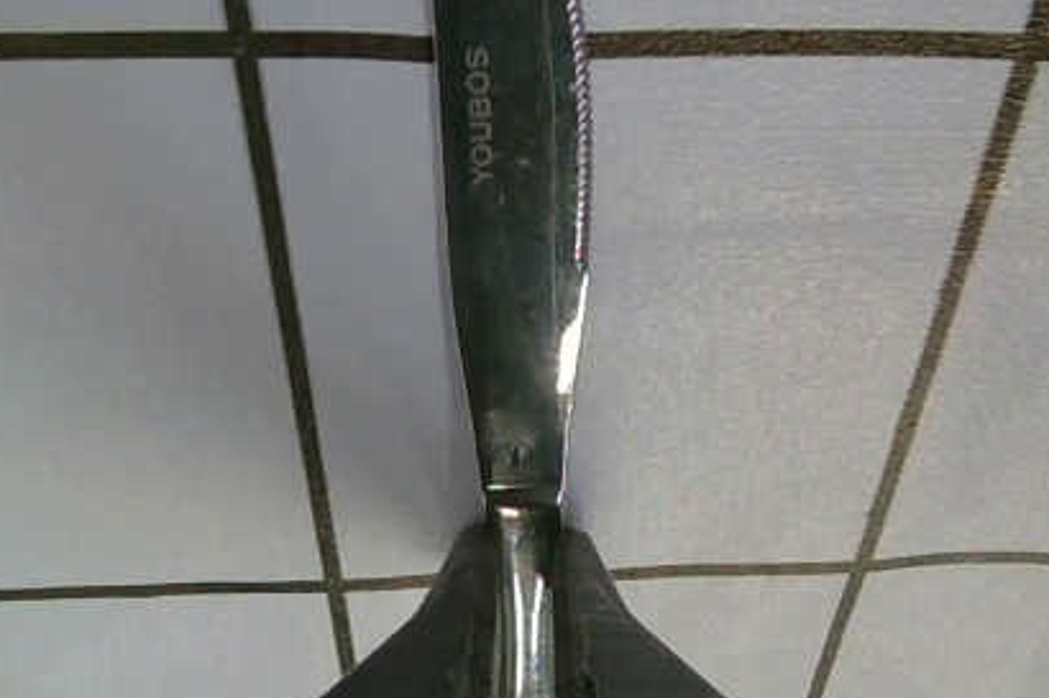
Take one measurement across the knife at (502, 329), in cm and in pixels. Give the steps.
Real size: about 1.5 cm
Edge pixels: (458, 332), (578, 325)
Size in the image = sqrt((578 - 458)^2 + (332 - 325)^2) = 120 px
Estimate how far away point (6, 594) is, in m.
0.150
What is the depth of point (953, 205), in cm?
11.8
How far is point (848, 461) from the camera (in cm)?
14.4
